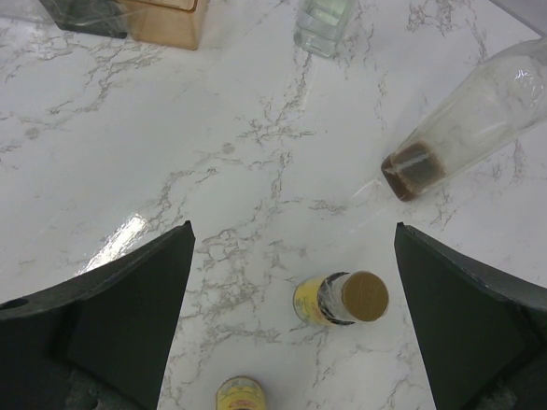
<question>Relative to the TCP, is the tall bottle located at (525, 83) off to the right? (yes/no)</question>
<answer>Yes.</answer>
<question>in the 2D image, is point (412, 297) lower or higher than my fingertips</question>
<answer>In the 2D image, point (412, 297) appears lower than the fingertips.</answer>
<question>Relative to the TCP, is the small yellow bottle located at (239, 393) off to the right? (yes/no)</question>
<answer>No.</answer>
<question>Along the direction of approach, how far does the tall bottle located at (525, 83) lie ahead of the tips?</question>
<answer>111 mm or so.</answer>
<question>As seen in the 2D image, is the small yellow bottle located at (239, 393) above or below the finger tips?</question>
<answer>The small yellow bottle located at (239, 393) appears below the finger tips in the 2D image.</answer>
